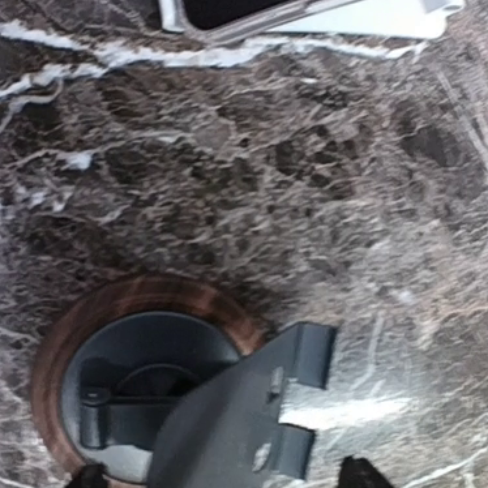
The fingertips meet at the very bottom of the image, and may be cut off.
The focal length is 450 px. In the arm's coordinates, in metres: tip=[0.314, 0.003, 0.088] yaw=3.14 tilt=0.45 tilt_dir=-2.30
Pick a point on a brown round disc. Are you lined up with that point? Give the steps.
Brown round disc: pixel (141, 294)
Where the gripper would land: (204, 447)
Error right in the picture ≈ -0.007 m
Error up in the picture ≈ 0.033 m
Picture right, in the arm's axes = (cos(yaw), sin(yaw)) = (cos(3.14), sin(3.14)) = (-1.000, 0.002)
Picture up, in the arm's axes = (-sin(yaw), cos(yaw)) = (-0.002, -1.000)
Move = error right × picture right + error up × picture up = -0.007 × (-1.000, 0.002) + 0.033 × (-0.002, -1.000) = (0.007, -0.033) m
Goal = tip + move = (0.314, 0.003) + (0.007, -0.033) = (0.321, -0.030) m
Length of the move = √(0.007² + (-0.033)²) = 0.034 m
Lined up (within 0.02 m)? 0.034 ≥ 0.02, so no
